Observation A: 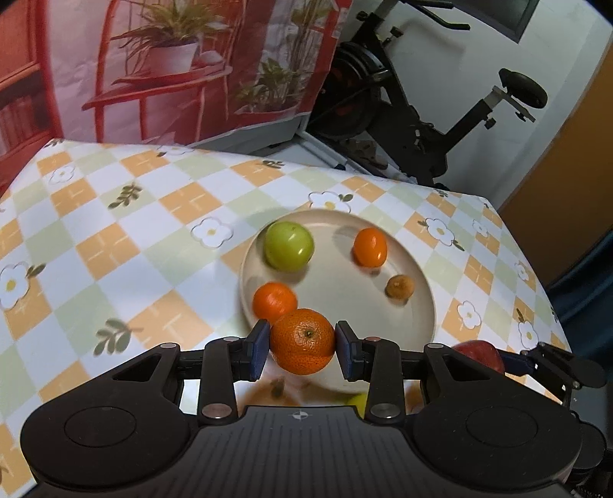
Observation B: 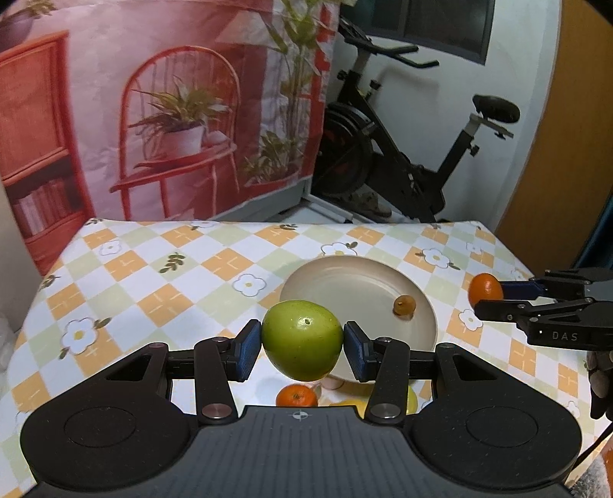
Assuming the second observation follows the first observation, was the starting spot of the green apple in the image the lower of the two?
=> no
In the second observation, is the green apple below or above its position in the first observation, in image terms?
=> below
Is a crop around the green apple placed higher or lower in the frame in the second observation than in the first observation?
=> lower
